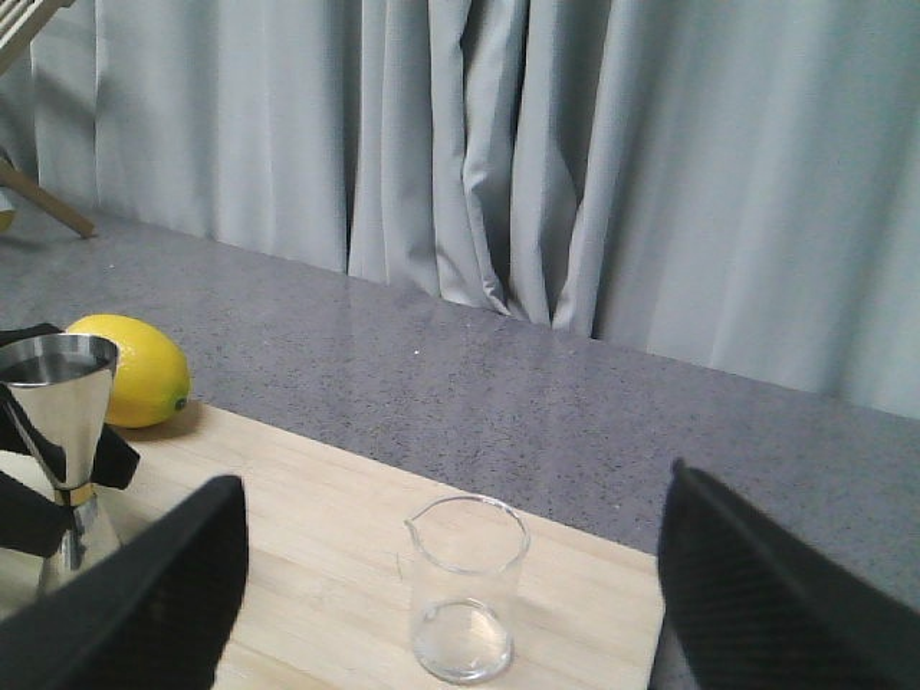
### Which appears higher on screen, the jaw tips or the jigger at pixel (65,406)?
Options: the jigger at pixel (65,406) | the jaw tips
the jigger at pixel (65,406)

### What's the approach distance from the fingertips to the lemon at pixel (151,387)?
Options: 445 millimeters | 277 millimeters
277 millimeters

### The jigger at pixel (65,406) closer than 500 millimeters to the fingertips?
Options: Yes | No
Yes

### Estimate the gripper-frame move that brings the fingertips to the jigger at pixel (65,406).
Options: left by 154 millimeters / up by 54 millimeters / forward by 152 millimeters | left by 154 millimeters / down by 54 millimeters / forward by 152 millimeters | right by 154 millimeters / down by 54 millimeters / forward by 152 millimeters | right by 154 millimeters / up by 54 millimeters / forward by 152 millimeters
left by 154 millimeters / down by 54 millimeters / forward by 152 millimeters

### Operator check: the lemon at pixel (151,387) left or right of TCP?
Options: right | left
left

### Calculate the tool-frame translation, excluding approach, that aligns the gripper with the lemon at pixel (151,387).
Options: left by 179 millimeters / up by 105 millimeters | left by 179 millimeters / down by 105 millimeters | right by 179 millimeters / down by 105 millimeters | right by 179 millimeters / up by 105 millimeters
left by 179 millimeters / down by 105 millimeters

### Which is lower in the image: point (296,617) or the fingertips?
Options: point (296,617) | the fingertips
point (296,617)

